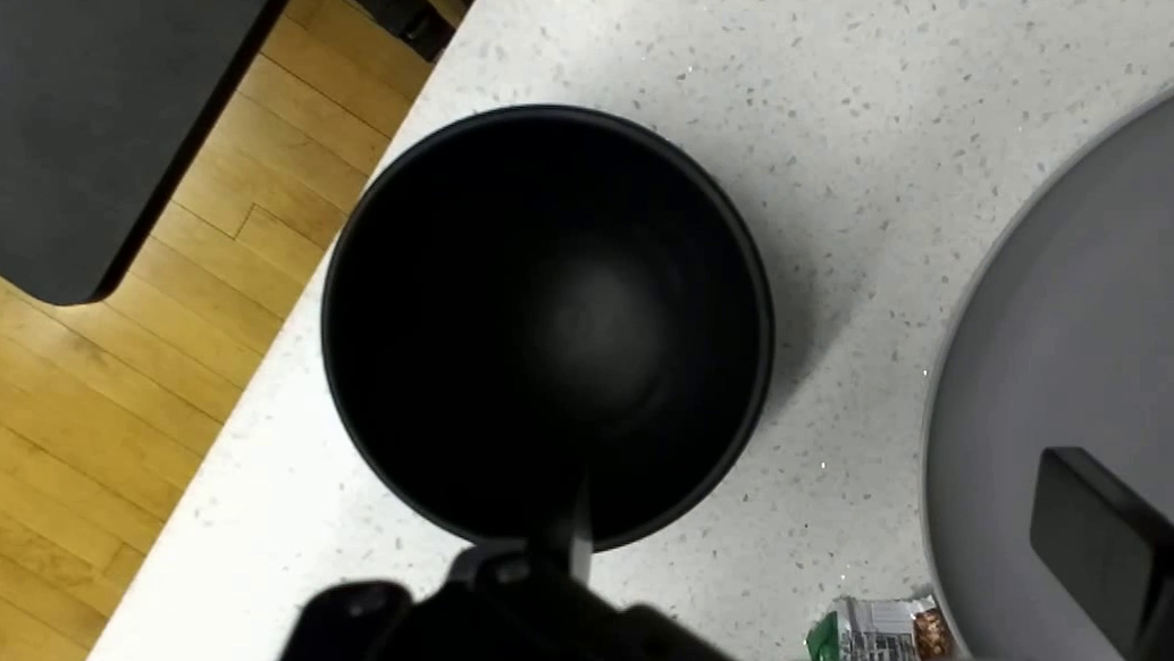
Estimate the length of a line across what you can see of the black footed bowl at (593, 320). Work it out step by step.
Actual size ≈ 12.1 cm
Edges: (321, 306), (772, 344)
Size in pixels = √((772 − 321)² + (344 − 306)²) = 453 px
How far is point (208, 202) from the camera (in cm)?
113.7
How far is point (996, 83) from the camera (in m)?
0.270
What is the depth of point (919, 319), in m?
0.283
